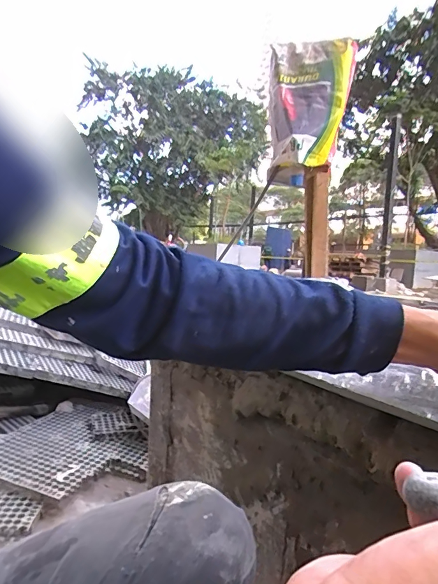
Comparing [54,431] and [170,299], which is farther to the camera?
[54,431]

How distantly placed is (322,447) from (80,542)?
25.9 centimetres

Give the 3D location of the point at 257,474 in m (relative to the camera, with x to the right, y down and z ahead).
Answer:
(0.053, 0.251, 0.538)

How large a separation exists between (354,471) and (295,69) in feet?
4.40

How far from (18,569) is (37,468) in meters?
0.99

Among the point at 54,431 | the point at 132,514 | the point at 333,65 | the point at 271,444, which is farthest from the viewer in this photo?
the point at 54,431

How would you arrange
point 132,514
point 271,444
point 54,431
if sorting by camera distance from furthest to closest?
point 54,431
point 271,444
point 132,514

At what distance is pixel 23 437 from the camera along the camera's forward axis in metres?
1.38

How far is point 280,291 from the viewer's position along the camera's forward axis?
0.32m

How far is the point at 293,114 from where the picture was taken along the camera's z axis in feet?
4.32

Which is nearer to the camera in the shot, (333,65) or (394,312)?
(394,312)

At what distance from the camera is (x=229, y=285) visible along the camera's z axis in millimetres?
316

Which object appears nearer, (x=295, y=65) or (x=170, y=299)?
(x=170, y=299)

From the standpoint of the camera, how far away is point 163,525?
326mm

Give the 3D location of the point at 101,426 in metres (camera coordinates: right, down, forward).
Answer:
(-0.431, 0.494, 1.437)

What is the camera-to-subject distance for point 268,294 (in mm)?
315

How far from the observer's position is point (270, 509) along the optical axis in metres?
0.52

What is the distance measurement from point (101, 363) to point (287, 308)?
139.8 cm

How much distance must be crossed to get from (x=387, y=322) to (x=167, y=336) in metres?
0.17

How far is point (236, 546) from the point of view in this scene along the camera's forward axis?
327 mm

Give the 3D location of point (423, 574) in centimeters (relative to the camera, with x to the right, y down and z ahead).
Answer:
(6.5, 9.0, 12.5)

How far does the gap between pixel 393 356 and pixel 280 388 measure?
0.19 metres

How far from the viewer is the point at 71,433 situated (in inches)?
55.83
